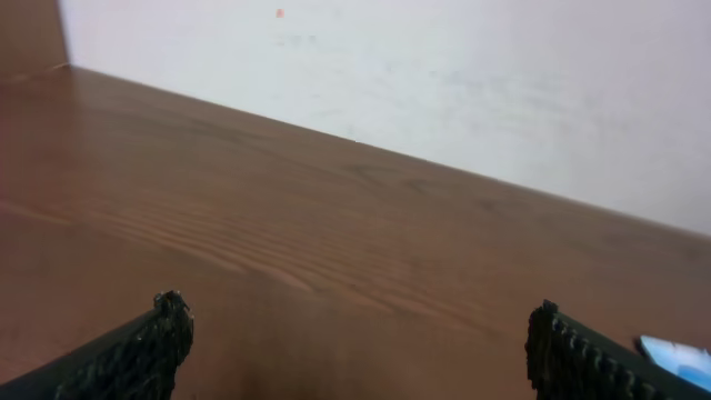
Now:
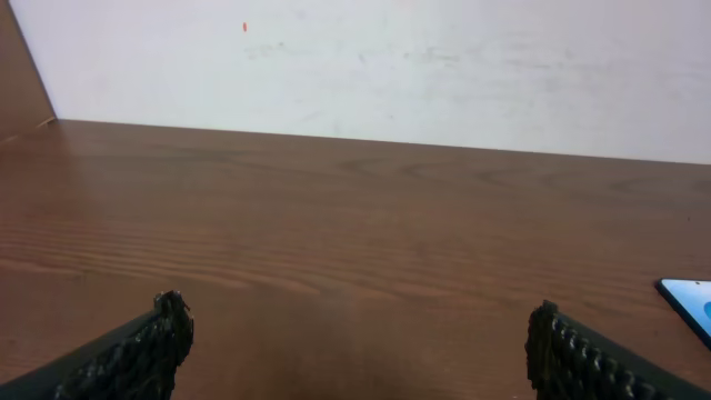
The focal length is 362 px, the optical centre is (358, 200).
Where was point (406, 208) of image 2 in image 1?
[406, 222]
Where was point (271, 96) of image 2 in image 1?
[291, 86]
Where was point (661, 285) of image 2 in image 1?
[640, 342]
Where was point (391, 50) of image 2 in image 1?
[418, 65]
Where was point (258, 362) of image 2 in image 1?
[242, 349]
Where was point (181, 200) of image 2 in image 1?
[186, 172]
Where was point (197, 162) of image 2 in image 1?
[206, 137]
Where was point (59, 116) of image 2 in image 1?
[73, 62]
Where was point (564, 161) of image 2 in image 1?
[563, 205]
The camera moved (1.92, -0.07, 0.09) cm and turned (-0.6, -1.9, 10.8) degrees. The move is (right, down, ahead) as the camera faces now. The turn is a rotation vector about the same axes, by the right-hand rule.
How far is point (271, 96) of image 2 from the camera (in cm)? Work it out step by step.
Same point in image 1: (291, 86)
Lens distortion: small
With the camera's turn undone = (291, 86) rotated by (0.6, 1.9, -10.8) degrees = (283, 96)
Disparity in x = 283 − 271 = 12 px
Pixels from centre = 283 − 358 = -75 px
Depth = (focal length × move right − pixels from centre × move ahead) ÷ disparity = (362 × 1.92 − (-75) × 0.09) ÷ 12 = (695.04 − (-6.75)) ÷ 12 = 701.79 ÷ 12 = 58.5 cm
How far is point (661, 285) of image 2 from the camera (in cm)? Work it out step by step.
Same point in image 1: (640, 342)
Lens distortion: small
With the camera's turn undone = (640, 342) rotated by (0.6, 1.9, -10.8) degrees = (681, 284)
Disparity in x = 681 − 661 = 20 px
Pixels from centre = 681 − 358 = 323 px
Depth = (focal length × move right − pixels from centre × move ahead) ÷ disparity = (362 × 1.92 − 323 × 0.09) ÷ 20 = (695.04 − 29.07) ÷ 20 = 665.97 ÷ 20 = 33.3 cm
